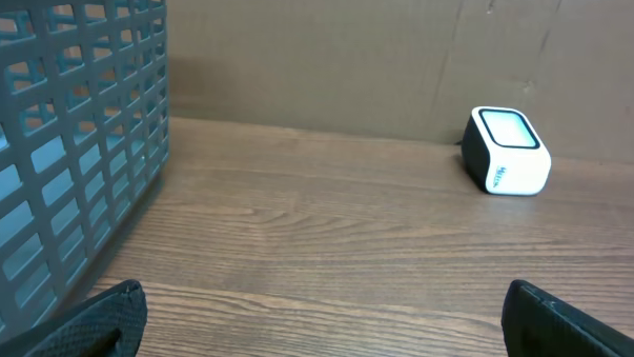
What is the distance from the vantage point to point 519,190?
0.472 meters

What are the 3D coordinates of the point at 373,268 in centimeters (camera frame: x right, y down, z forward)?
(5.7, 8.9, 34.0)

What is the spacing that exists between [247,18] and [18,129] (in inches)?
17.43

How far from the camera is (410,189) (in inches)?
18.63

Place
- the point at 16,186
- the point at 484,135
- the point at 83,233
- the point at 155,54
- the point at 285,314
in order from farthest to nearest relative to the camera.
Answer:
the point at 484,135 → the point at 155,54 → the point at 285,314 → the point at 83,233 → the point at 16,186

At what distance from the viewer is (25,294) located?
20.0 centimetres

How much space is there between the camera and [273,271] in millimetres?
327

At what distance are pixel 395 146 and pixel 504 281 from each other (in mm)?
304

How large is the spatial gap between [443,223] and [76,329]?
1.307 ft

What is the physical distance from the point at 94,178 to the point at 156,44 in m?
0.143

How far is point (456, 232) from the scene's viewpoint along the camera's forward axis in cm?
39.9

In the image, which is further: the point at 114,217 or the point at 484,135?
the point at 484,135

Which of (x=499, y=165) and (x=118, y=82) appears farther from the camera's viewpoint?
(x=499, y=165)

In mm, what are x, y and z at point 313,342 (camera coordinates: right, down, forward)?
(-2, 128, 266)

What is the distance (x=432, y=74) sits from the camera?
0.566 meters

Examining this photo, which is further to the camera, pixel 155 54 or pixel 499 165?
pixel 499 165

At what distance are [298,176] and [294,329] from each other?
0.243m

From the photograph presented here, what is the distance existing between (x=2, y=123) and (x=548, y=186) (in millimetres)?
607

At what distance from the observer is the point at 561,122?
0.586m

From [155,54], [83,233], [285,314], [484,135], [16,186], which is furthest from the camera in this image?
[484,135]

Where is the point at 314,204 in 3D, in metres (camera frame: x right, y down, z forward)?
(-0.003, 0.033, 0.425)

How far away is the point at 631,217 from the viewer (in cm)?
45.2

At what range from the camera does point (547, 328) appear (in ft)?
0.235
